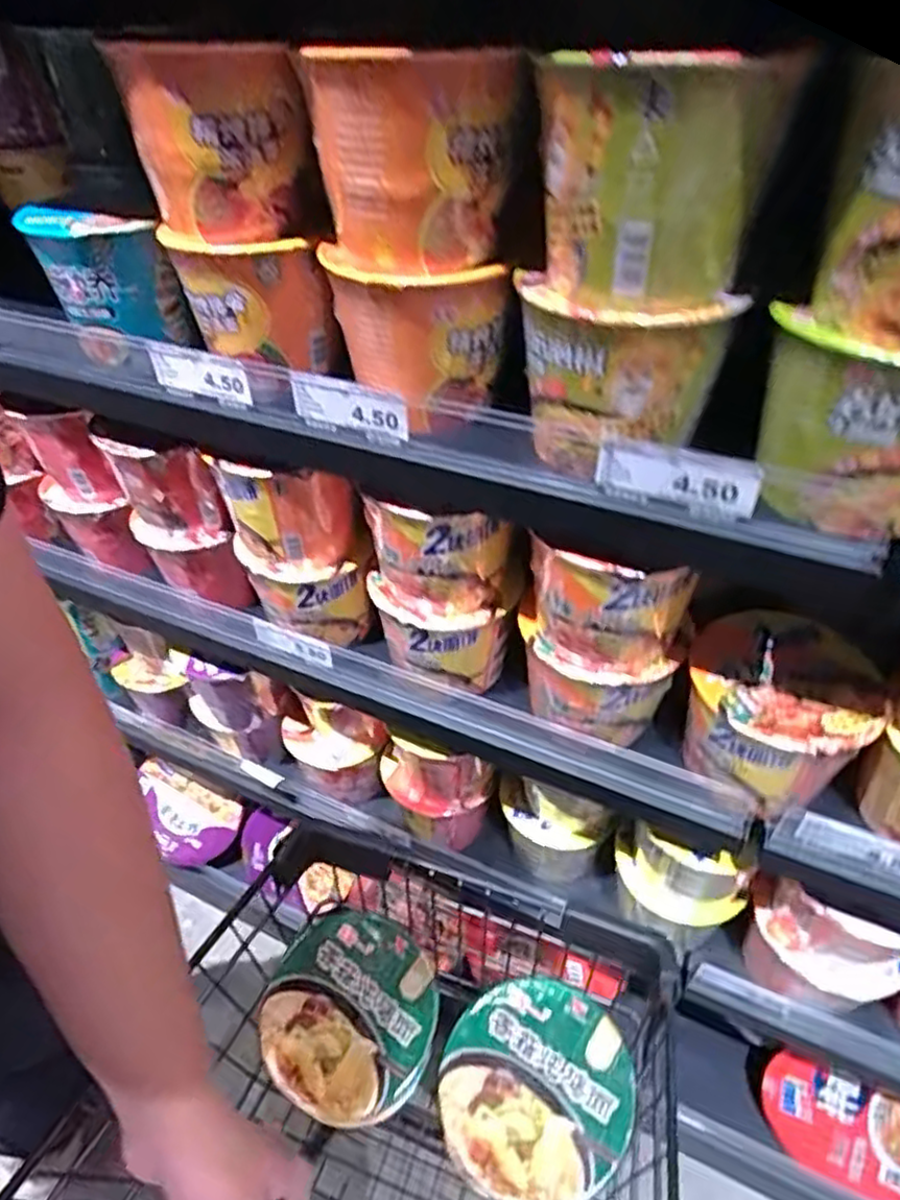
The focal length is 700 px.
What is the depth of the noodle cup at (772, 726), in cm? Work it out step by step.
Opposite edges: (775, 610), (775, 818)
Actual size: about 16.2 cm
Size in the image = 818 - 610 = 208 px
Distance from the camera = focal length * actual size / size in the image = 700 * 16.2 / 208 = 54.5 cm
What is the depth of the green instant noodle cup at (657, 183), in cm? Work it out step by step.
Opposite edges: (534, 63), (814, 63)
Actual size: about 13.7 cm
Size in the image = 814 - 534 = 280 px
Distance from the camera = focal length * actual size / size in the image = 700 * 13.7 / 280 = 34.2 cm
